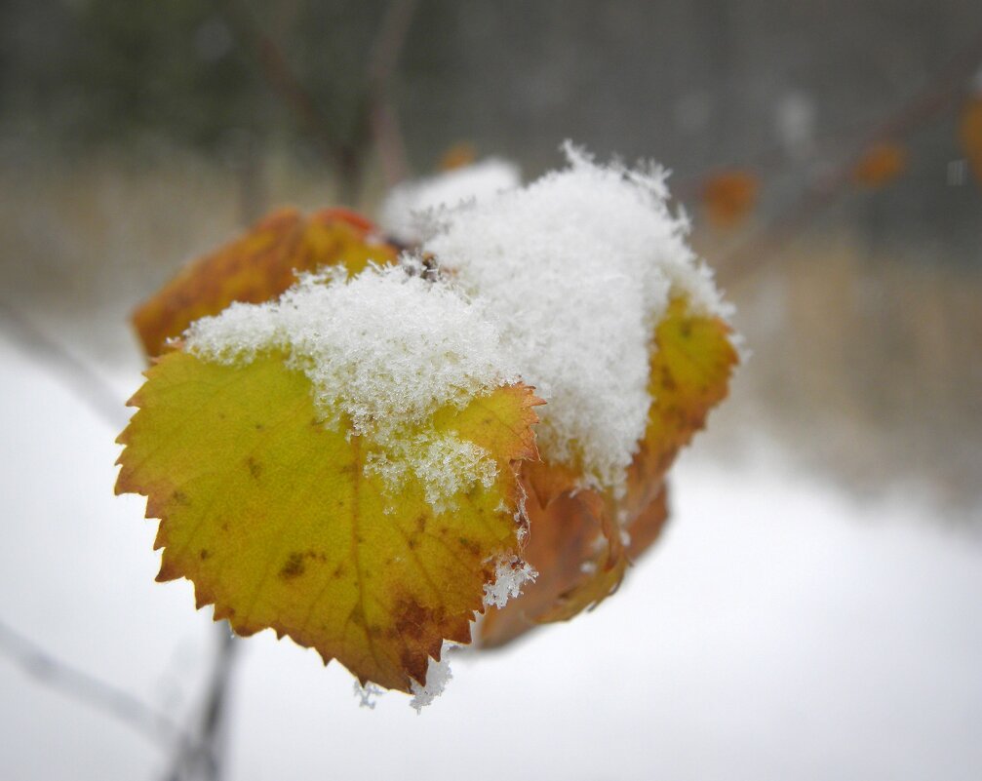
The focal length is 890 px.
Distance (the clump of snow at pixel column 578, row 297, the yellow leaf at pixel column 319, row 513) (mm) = 28
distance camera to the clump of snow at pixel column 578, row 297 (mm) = 75
